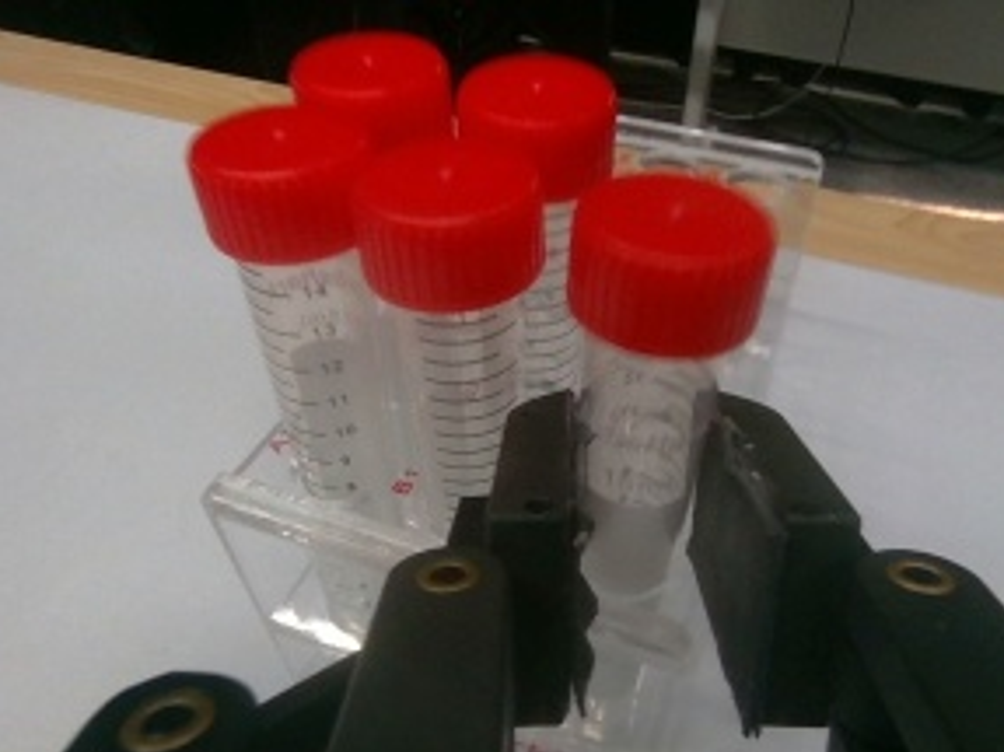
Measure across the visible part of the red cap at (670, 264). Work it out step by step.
Actual size ~ 1.7 cm
Edge pixels: (659, 356), (682, 175)
Size in the image = sqrt((682 - 659)**2 + (356 - 175)**2) = 182 px
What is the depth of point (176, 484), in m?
0.212
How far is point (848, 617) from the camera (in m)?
0.072
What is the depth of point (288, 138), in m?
0.086
